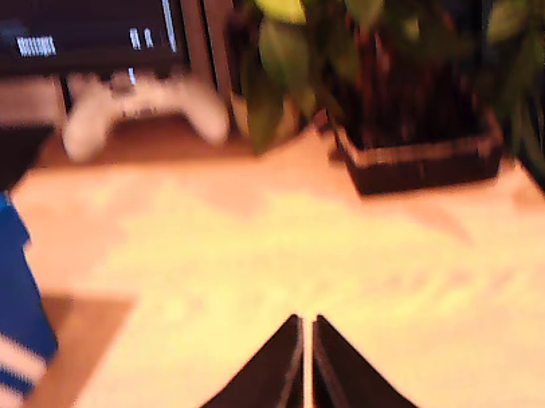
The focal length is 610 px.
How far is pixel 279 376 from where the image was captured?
0.330 ft

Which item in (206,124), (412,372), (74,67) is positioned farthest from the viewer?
(206,124)

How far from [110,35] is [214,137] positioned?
0.546 feet

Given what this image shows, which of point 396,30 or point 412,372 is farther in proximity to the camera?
point 396,30

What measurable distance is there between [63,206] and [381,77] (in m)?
0.29

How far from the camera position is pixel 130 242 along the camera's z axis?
19.00 inches

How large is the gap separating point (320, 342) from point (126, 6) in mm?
388

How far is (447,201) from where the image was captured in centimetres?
48.6

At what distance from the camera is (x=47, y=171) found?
58.9cm

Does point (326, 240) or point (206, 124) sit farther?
point (206, 124)

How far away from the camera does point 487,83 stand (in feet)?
1.73

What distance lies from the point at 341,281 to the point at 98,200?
0.24 metres

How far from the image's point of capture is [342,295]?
0.41m

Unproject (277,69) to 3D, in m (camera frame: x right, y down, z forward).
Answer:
(0.004, -0.100, 0.453)

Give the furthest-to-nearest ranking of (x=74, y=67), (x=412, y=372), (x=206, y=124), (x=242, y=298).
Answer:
1. (x=206, y=124)
2. (x=74, y=67)
3. (x=242, y=298)
4. (x=412, y=372)

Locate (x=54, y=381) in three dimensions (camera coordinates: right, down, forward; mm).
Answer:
(-130, 107, 374)

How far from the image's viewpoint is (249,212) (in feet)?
1.64

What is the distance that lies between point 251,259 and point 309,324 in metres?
0.09

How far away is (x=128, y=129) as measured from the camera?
2.127ft

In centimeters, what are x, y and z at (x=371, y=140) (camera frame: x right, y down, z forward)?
(8.6, -5.6, 53.0)

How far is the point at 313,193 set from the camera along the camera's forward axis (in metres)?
0.52

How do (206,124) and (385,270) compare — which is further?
(206,124)

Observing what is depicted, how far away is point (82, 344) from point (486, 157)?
33.0 centimetres
